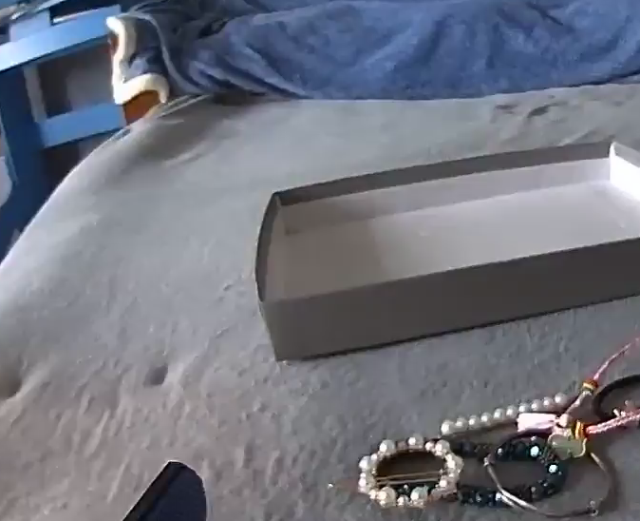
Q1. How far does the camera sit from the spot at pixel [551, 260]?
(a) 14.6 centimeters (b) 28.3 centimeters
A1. b

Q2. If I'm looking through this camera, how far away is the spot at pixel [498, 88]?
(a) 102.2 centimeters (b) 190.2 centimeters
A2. a

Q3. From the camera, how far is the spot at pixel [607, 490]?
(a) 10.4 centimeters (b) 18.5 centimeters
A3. b

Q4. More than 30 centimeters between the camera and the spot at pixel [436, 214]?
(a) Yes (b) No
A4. a

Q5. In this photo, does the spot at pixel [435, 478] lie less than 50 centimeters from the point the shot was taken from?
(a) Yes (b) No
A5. a

